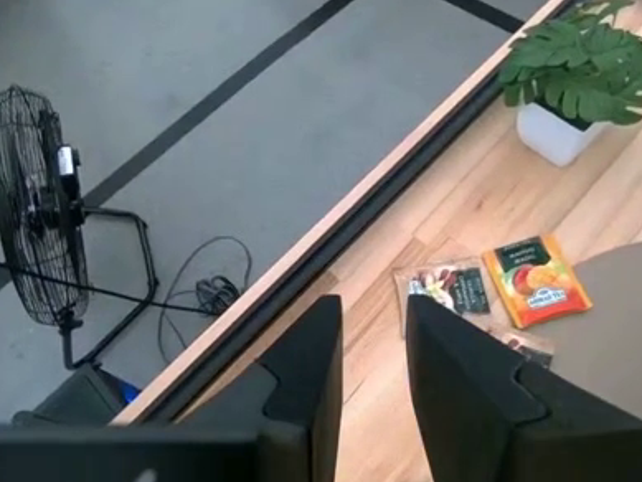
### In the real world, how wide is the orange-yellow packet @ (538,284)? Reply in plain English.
6.7 cm wide.

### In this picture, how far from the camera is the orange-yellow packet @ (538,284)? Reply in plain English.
That's 45.4 cm.

